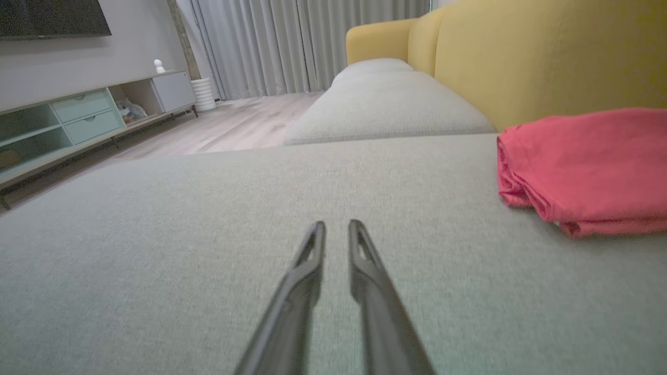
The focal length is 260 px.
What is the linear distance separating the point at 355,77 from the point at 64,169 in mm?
2159

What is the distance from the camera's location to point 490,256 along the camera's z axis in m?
0.20

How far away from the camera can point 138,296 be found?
207mm

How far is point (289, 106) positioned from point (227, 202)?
2728 mm

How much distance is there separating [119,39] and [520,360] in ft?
11.04

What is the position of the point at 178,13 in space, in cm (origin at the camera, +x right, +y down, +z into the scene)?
(-171.5, -215.8, 274.6)

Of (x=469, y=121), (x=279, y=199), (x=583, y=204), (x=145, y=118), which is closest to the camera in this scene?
(x=583, y=204)

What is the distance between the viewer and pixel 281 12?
3.11 m

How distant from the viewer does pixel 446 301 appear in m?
0.17

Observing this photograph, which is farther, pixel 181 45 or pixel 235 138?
pixel 181 45

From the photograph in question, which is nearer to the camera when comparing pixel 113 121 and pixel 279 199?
pixel 279 199

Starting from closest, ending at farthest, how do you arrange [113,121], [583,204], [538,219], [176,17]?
[583,204] < [538,219] < [113,121] < [176,17]

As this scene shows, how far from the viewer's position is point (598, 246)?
0.19 metres

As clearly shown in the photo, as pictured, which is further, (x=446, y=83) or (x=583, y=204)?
(x=446, y=83)

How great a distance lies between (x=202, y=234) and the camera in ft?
0.84

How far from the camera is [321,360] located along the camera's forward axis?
15.4cm

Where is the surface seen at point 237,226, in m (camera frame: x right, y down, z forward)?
(-0.098, 0.018, 0.259)

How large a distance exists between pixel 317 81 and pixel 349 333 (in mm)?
3778

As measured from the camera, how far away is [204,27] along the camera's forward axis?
329.1 cm

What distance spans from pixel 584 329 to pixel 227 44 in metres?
4.25

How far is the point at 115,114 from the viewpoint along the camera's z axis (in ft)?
6.28

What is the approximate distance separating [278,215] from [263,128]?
2004 mm

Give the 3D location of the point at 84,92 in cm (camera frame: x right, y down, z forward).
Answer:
(-172.4, -79.8, 169.0)
